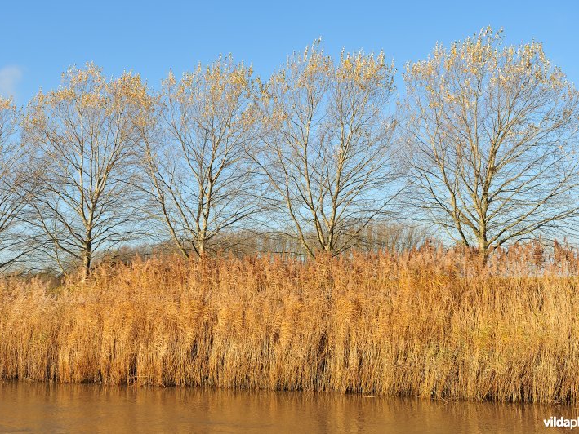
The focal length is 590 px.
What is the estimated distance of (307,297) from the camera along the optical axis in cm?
1002

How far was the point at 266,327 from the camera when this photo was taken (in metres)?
9.66

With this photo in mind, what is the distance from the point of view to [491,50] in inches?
898

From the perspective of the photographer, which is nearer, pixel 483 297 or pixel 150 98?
pixel 483 297

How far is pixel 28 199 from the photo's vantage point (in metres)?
26.7

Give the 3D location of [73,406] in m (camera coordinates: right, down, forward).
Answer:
(-2.98, 2.62, 8.03)

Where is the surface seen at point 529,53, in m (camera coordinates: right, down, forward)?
(9.12, -6.22, 22.43)

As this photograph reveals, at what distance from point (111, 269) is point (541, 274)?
827cm

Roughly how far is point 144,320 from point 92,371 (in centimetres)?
125

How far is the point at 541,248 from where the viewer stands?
10.1 metres

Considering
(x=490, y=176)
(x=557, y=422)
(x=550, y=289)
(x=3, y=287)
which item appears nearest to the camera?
(x=557, y=422)

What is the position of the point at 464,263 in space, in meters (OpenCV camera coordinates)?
(2.98, 0.80, 10.05)

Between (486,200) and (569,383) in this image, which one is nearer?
(569,383)

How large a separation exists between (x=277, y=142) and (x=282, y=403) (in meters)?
17.5

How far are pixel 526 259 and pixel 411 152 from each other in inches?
592

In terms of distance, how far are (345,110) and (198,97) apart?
643 cm

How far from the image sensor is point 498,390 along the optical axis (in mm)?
8664

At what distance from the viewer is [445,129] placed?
23.3 meters

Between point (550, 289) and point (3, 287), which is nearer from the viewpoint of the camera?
point (550, 289)

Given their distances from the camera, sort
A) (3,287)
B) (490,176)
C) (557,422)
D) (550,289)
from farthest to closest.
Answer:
(490,176) > (3,287) > (550,289) > (557,422)

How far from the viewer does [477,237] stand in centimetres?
2327

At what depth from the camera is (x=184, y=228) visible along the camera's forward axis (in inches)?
1033

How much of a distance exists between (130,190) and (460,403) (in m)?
20.8
